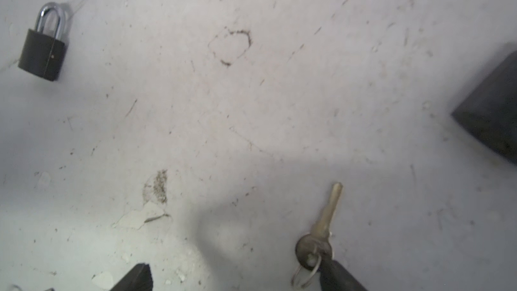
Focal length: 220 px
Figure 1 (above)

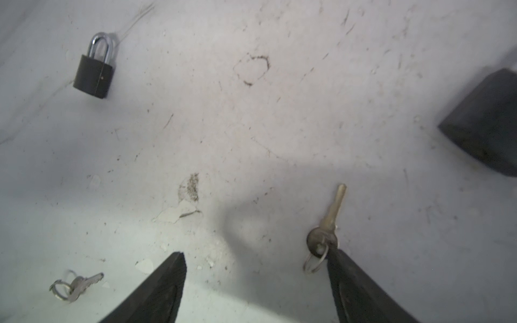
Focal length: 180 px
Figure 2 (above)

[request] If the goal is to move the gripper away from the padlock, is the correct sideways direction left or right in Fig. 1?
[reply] right
